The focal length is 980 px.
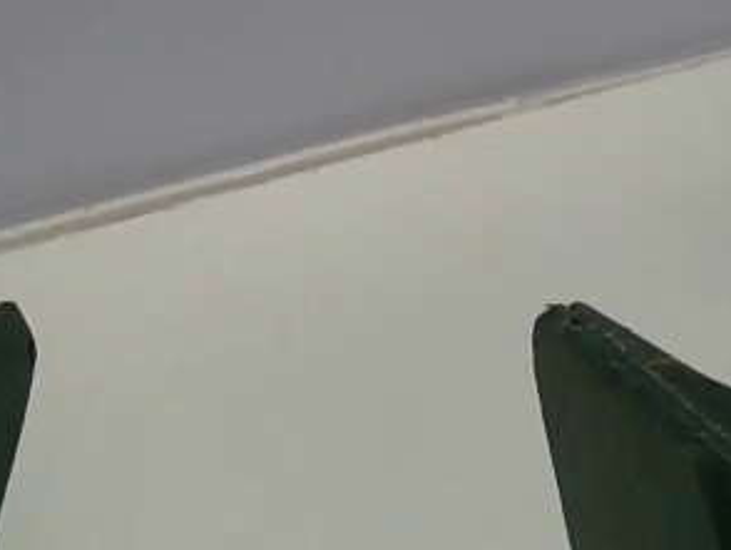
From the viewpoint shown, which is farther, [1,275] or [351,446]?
[1,275]

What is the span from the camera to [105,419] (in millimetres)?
516

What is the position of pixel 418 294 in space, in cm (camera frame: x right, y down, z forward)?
(2.9, 1.0, 55.1)

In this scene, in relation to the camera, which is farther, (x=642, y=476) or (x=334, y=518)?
(x=334, y=518)

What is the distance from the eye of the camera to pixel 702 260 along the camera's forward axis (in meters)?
0.560

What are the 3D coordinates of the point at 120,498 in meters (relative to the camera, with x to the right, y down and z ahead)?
(-0.124, 0.113, 0.494)

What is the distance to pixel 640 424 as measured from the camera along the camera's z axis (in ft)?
0.355

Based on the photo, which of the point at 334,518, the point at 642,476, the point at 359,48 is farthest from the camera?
the point at 359,48

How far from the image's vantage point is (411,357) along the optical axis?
53.1 cm

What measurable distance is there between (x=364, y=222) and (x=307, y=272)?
0.154 ft

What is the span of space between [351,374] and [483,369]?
70mm

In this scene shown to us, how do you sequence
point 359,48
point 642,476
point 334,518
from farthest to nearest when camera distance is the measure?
point 359,48, point 334,518, point 642,476

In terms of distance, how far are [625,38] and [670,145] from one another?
73 mm

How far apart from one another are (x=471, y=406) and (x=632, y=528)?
0.408 meters

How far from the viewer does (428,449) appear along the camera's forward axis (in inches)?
19.95

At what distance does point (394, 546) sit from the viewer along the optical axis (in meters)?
0.482

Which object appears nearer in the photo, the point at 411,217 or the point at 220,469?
the point at 220,469

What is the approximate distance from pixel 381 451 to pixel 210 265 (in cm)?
14.8

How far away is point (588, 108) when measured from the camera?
61.4cm

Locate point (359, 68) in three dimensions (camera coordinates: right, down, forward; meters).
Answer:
(-0.004, -0.119, 0.557)

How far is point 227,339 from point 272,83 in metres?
0.146

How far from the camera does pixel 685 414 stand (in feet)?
0.340

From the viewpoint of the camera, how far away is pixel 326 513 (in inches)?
19.30
